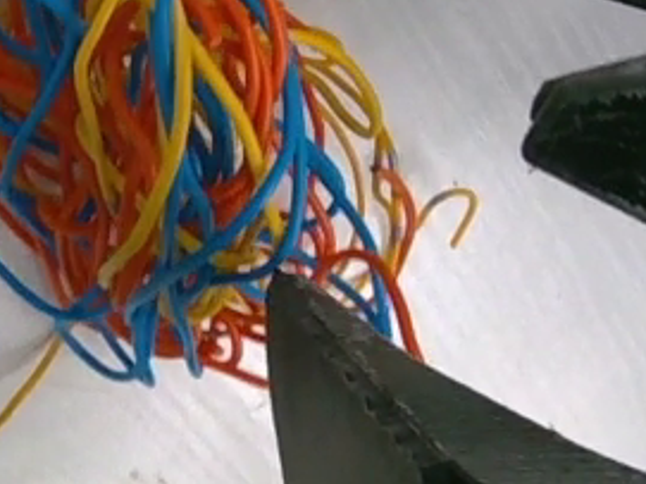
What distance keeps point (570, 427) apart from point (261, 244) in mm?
134

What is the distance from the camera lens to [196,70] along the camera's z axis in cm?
14.5

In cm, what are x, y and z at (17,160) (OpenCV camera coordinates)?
(-5.0, -1.3, 16.0)

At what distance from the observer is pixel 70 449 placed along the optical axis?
0.20 m

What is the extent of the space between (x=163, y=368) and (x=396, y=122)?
2.68 inches

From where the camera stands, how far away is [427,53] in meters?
0.21

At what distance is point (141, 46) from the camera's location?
14.6 cm

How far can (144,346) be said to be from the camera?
0.18 meters

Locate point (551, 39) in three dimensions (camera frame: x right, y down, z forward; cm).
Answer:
(4.6, -4.2, 22.5)

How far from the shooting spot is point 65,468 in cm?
20.4

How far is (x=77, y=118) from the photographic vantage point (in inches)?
6.00

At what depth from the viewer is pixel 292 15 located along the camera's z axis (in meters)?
0.19

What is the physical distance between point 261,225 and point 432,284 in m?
0.07

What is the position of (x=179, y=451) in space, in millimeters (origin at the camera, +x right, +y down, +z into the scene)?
(-31, 44, 218)

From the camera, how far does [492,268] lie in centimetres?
24.3
